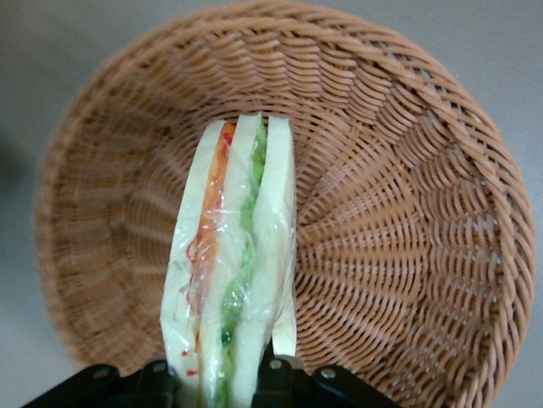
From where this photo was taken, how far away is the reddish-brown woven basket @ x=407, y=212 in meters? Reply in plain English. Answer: Its depth is about 0.212 meters.
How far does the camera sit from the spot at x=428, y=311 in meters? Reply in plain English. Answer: Depth: 0.215 meters.
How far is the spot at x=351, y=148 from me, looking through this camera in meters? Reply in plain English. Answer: 0.211 meters or so.
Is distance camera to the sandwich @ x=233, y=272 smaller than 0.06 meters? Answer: no
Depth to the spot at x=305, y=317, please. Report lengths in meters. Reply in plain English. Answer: 0.235 meters, roughly.
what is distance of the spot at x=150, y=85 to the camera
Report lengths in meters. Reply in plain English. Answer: It's about 0.197 meters away.
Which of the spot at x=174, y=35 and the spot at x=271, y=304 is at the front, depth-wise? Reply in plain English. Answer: The spot at x=271, y=304, it seems.
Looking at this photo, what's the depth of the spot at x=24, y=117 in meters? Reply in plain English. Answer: The depth is 0.263 meters.
